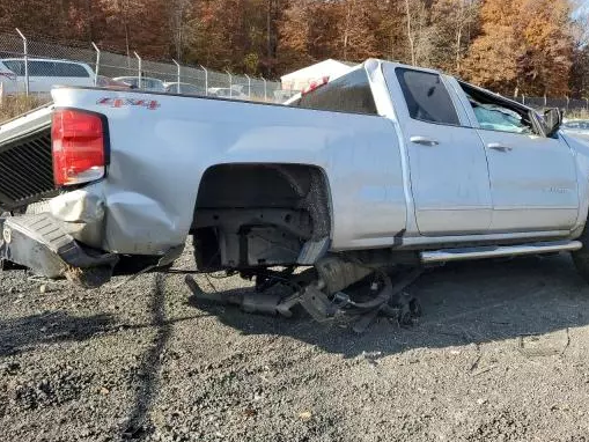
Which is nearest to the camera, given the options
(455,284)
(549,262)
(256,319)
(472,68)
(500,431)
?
(500,431)

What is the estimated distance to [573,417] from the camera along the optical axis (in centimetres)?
323

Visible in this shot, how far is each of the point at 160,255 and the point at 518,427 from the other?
216cm

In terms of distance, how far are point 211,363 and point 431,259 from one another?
1.73 m

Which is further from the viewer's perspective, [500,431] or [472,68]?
[472,68]

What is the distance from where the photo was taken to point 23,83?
14273mm

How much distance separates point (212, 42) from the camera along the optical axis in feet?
165

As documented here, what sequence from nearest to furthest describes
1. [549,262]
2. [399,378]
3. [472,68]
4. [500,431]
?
[500,431]
[399,378]
[549,262]
[472,68]

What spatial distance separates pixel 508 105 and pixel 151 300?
3.60m

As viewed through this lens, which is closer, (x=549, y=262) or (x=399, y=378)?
(x=399, y=378)

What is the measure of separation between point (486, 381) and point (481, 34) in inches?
2587

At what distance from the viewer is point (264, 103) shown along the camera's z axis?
3.75 metres

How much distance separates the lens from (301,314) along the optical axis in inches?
187

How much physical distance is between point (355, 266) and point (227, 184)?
1.15 m

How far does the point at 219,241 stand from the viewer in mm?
4167

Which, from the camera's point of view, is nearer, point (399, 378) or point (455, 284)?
point (399, 378)

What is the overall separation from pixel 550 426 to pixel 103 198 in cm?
264

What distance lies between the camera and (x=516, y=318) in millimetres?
4822

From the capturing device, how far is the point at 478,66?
61.0 m

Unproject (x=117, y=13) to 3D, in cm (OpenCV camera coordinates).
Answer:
(-1174, -1377, 3977)

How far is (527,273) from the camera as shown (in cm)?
623

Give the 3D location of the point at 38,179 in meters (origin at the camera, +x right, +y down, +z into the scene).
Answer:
(-1.69, -0.27, 4.00)

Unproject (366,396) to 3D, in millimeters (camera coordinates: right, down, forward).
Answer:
(411, 1003, 3456)
